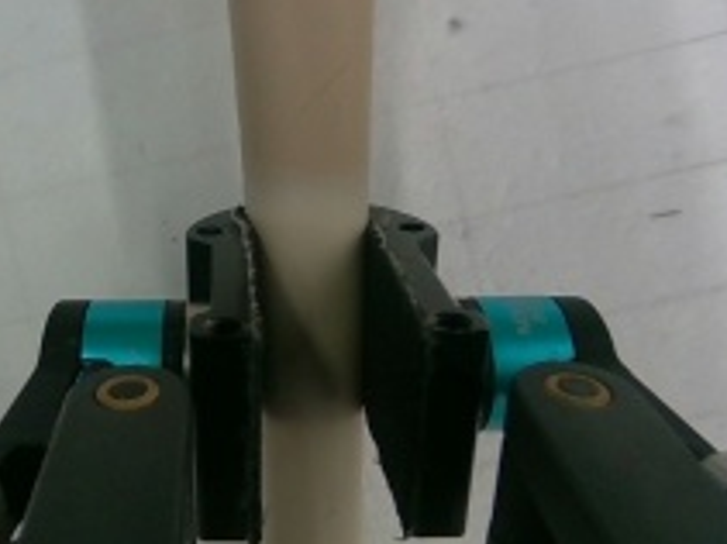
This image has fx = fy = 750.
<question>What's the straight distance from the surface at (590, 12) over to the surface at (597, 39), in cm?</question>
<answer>The distance is about 0.4 centimetres.</answer>
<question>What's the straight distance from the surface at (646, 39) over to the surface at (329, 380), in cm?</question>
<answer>The distance is about 7.3 centimetres.</answer>
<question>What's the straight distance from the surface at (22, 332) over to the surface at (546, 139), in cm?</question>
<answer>The distance is about 8.5 centimetres.</answer>
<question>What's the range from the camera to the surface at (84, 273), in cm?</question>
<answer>Approximately 11.0 centimetres.</answer>
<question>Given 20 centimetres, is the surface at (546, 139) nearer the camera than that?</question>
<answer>Yes.</answer>
